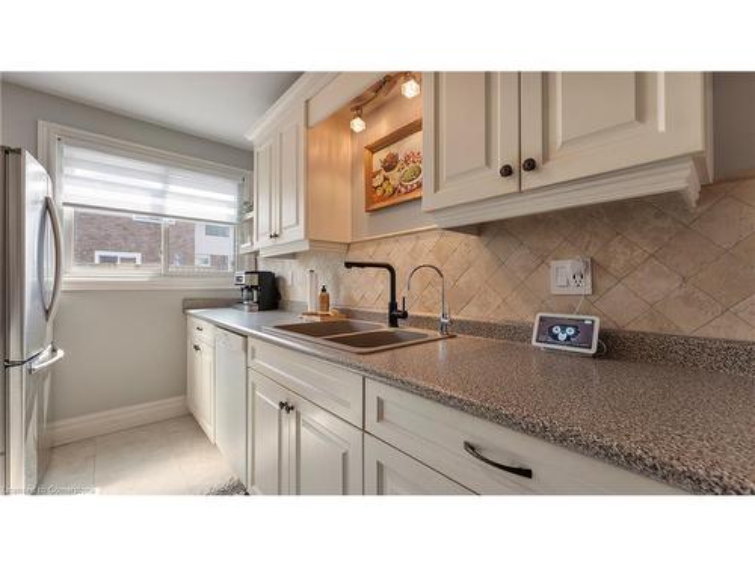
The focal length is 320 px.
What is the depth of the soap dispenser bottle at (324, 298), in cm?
195.1
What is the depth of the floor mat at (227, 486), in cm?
166.3
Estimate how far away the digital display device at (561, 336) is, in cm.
98.9
